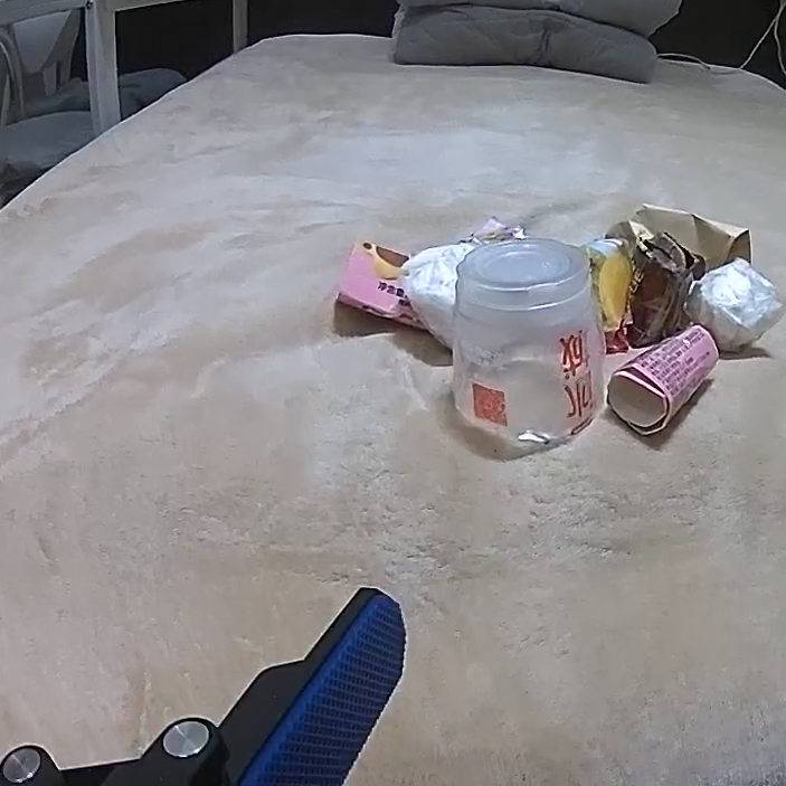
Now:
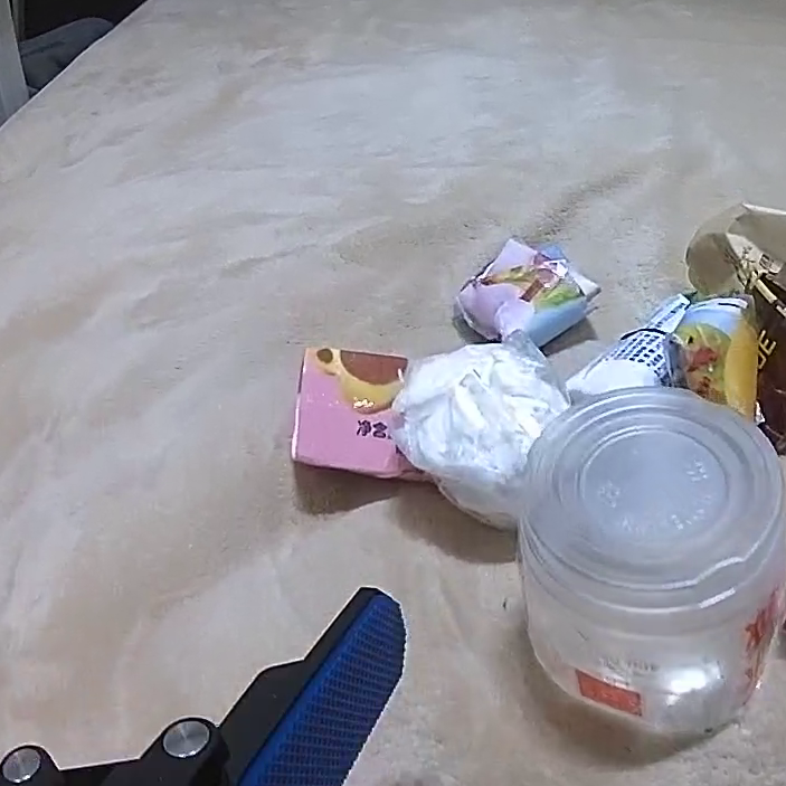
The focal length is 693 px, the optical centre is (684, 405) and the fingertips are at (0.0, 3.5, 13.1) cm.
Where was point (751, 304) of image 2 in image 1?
[630, 252]
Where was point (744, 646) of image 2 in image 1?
[561, 360]
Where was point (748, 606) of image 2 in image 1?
[562, 322]
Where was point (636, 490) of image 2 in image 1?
[508, 262]
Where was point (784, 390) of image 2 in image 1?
[645, 302]
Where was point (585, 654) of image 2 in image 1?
[476, 367]
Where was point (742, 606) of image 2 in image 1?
[558, 320]
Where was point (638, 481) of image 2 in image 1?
[514, 265]
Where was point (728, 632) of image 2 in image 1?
[552, 345]
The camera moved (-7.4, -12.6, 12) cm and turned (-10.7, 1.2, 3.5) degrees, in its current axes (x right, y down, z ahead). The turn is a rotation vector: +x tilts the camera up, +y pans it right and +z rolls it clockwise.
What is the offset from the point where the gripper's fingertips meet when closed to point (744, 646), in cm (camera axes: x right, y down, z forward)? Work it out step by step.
In image 1: (561, 360)
Lens distortion: small
With the camera's turn undone = (561, 360) rotated by (10.7, -1.2, -3.5) degrees = (535, 235)
Disparity in y = 235 − 646 = -411 px
Pixels from centre = 235 − 405 = -170 px
Depth = (focal length × move down − pixels from centre × move ahead) / disparity = (693 × (-12.6) − (-170) × 12) / (-411) = (-8731.8 − (-2040)) / (-411) = -6691.8 / (-411) = 16.3 cm
Right of the camera ≈ 1.5 cm
Down from the camera ≈ 6.0 cm
Offset = (right, down, depth) − fingertips = (1.5, 6.0, 16.3) − (0.0, 3.5, 13.1) = (1.5, 2.5, 3.2) cm
Would closing now pinch that exact spot? no
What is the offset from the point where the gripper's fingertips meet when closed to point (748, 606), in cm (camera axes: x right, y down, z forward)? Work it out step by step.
In image 1: (562, 322)
Lens distortion: small
With the camera's turn undone = (562, 322) rotated by (10.7, -1.2, -3.5) degrees = (533, 194)
Disparity in y = 194 − 606 = -412 px
Pixels from centre = 194 − 405 = -211 px
Depth = (focal length × move down − pixels from centre × move ahead) / disparity = (693 × (-12.6) − (-211) × 12) / (-412) = (-8731.8 − (-2532)) / (-412) = -6199.8 / (-412) = 15.0 cm
Right of the camera ≈ 1.4 cm
Down from the camera ≈ 4.5 cm
Offset = (right, down, depth) − fingertips = (1.4, 4.5, 15.0) − (0.0, 3.5, 13.1) = (1.4, 1.0, 1.9) cm
Would closing now pinch that exact spot? no
